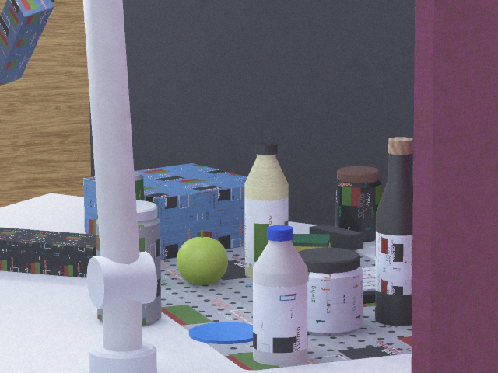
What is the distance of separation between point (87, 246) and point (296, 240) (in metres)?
0.296

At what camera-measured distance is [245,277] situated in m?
3.076

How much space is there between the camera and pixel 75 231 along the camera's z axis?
11.071 feet

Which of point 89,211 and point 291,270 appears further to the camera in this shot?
point 89,211

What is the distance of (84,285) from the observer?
3037 mm

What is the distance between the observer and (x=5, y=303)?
9.652ft

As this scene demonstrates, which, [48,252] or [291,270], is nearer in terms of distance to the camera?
[291,270]

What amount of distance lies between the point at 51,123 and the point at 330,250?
254.6cm

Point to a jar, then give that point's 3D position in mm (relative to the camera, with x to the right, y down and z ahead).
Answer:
(358, 200), at (158, 20, 3270)

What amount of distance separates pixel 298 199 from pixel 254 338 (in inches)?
36.71

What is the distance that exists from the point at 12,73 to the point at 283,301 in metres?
0.570

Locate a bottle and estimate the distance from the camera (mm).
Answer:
[395,238], 2798 mm

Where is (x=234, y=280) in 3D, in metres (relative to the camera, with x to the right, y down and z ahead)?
(-0.019, 0.128, 3.058)

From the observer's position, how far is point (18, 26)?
112.38 inches

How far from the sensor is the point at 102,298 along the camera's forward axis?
255.2cm

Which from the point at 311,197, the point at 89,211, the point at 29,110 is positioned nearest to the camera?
the point at 89,211

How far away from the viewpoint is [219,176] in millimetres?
3325

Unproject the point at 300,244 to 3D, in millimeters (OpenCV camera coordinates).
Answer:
(72, 80, 3142)

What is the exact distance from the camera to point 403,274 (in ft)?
9.207
